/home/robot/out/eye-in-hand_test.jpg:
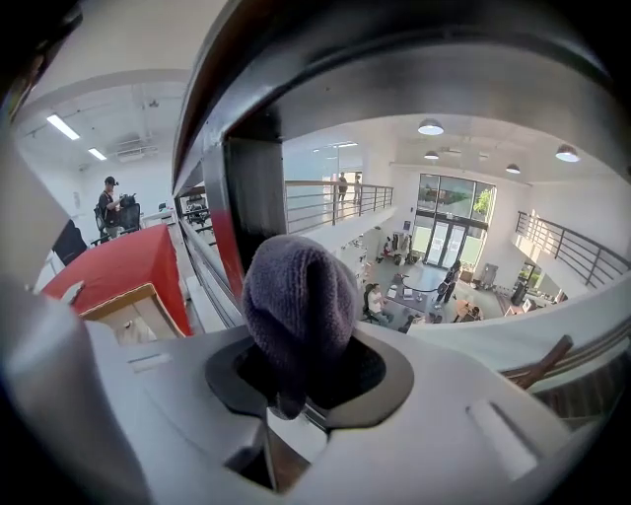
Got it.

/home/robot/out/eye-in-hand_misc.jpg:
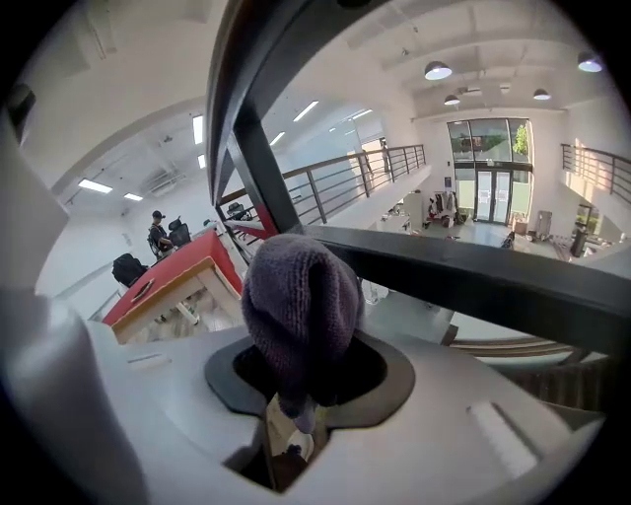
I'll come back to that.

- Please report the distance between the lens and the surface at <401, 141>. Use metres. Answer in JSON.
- {"estimate_m": 2.99}
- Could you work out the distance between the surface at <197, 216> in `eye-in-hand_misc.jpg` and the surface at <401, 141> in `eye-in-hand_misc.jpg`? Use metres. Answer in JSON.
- {"estimate_m": 6.79}
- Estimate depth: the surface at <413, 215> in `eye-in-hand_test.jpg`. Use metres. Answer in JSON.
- {"estimate_m": 4.90}
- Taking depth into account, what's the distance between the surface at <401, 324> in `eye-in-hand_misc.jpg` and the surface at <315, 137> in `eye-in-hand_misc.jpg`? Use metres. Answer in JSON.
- {"estimate_m": 5.55}
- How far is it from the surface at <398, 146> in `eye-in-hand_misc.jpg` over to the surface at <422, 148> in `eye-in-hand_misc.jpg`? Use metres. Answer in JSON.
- {"estimate_m": 2.10}
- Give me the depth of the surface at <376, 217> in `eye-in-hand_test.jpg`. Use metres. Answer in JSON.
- {"estimate_m": 3.67}
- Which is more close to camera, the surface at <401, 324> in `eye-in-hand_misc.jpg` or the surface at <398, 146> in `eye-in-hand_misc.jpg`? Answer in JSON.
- {"estimate": "surface at <401, 324> in `eye-in-hand_misc.jpg`"}
